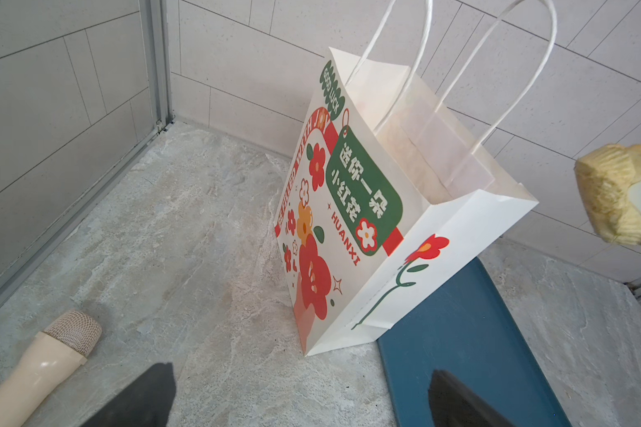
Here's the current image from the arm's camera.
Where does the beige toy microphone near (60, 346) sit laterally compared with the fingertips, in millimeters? From here, 225 mm left.
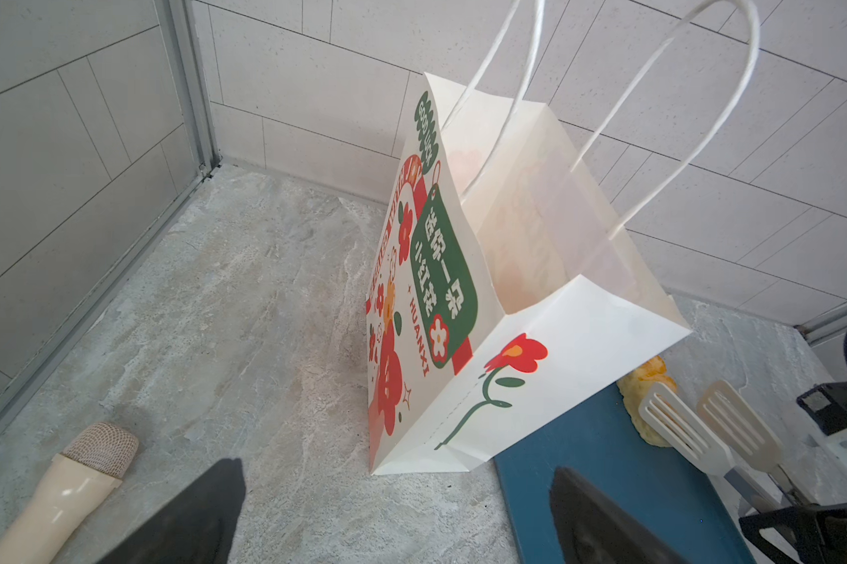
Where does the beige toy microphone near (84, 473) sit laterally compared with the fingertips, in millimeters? From here, 244 mm left.
